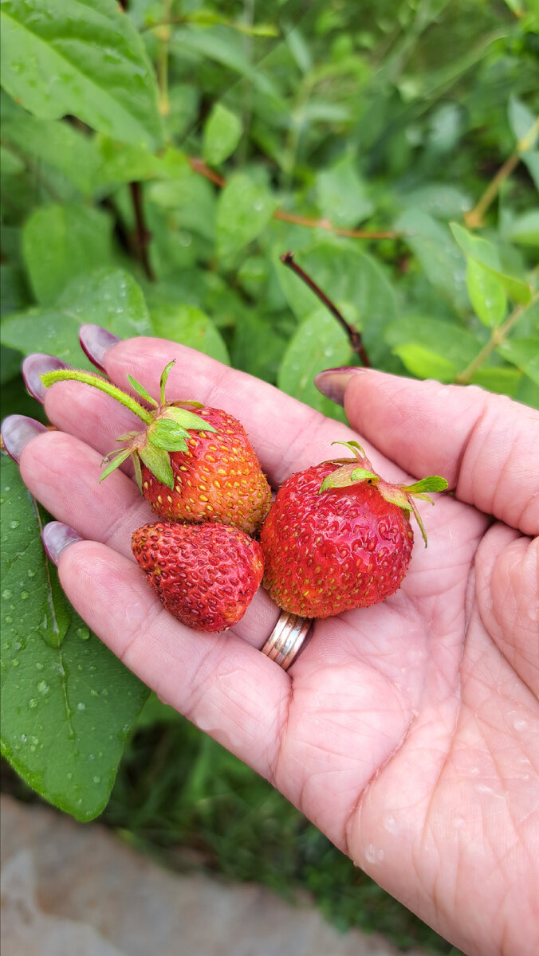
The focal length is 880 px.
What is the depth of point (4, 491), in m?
0.196
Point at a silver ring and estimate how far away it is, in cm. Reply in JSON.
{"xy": [287, 639], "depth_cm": 19.5}
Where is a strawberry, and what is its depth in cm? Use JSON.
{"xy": [186, 457], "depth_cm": 18.1}
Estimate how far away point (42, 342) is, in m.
0.201
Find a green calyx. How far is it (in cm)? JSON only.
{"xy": [156, 422], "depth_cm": 17.9}
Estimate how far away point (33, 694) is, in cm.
17.9
